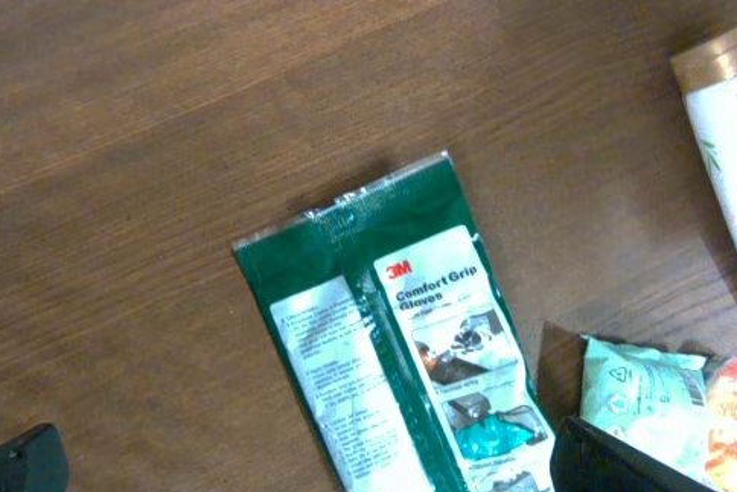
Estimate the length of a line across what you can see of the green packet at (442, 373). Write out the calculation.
Physical span ~ 13.4 cm
Edge pixels: (313, 425), (518, 343)
Apparent span = sqrt((518 - 313)**2 + (425 - 343)**2) = 221 px
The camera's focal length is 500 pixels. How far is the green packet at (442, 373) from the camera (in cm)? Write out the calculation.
Distance = focal length * physical span / apparent span = 500 * 13.4 / 221 = 30.3 cm
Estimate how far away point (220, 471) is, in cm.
30.8
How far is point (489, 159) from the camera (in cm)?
32.8
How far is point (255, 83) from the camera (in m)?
0.318
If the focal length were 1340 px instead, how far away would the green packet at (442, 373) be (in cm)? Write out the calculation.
Distance = focal length * physical span / apparent span = 1340 * 13.4 / 221 = 81.2 cm
